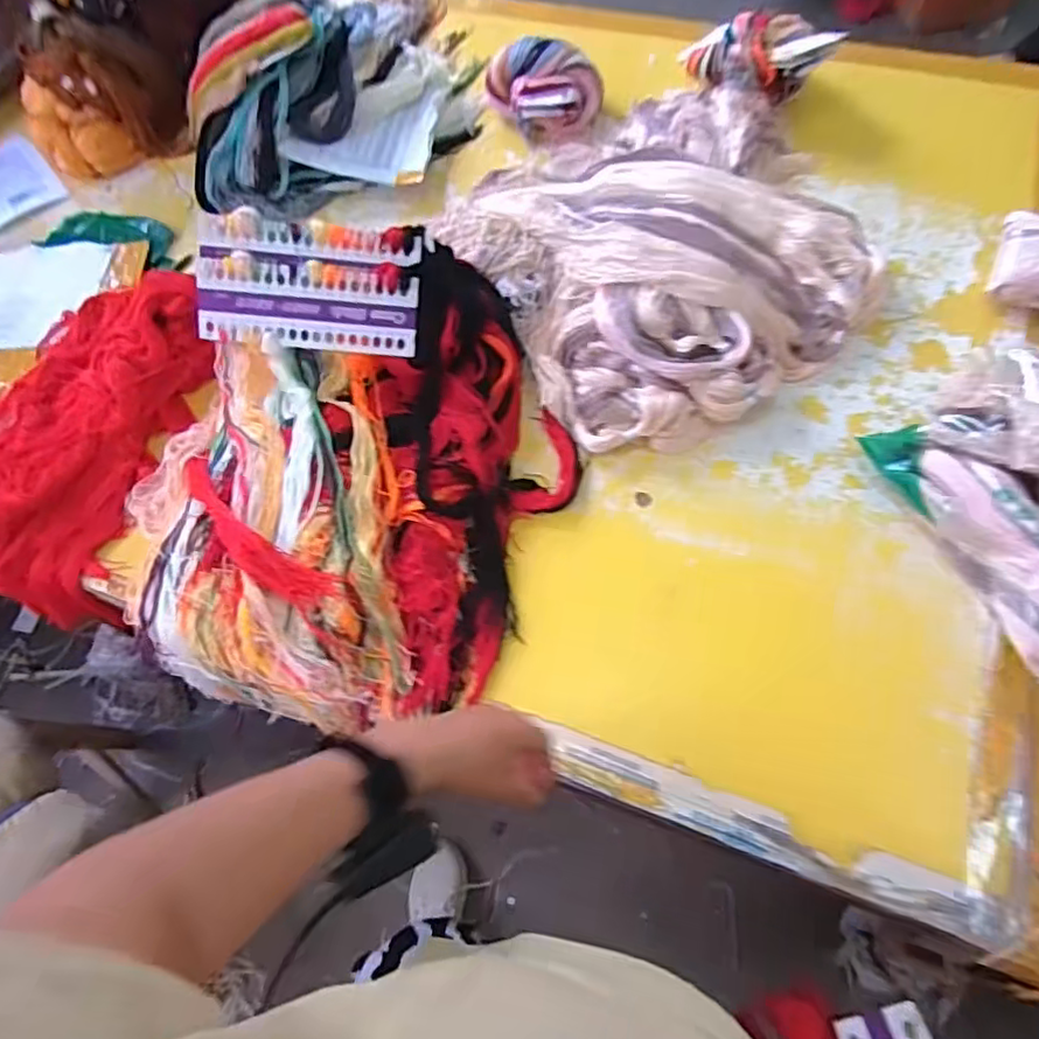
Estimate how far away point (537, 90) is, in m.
0.984
